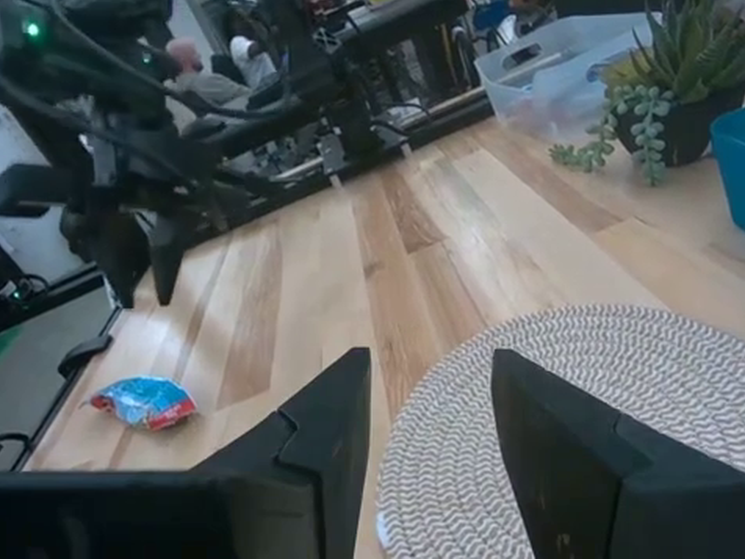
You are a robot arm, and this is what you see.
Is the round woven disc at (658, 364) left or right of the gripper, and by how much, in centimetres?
Centering the tool tip on the round woven disc at (658, 364) calls for a sideways translation of 12 cm right.
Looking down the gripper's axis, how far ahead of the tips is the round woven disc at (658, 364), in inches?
Looking down the gripper's axis, the fingertips are behind the round woven disc at (658, 364) by 5 in.
